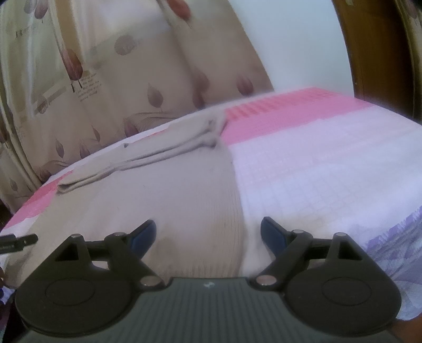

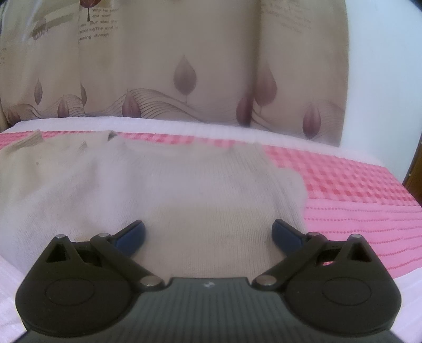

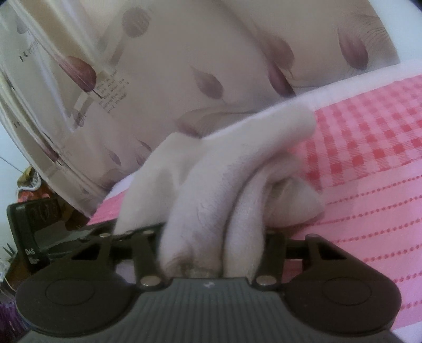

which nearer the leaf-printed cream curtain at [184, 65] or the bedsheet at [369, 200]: The bedsheet.
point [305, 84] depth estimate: 12 in.
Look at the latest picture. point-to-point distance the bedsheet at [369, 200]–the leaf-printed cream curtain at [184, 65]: 16 in.
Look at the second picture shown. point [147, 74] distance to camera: 15 in.
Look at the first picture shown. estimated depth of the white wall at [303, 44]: 21 in.
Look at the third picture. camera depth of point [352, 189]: 6 in.
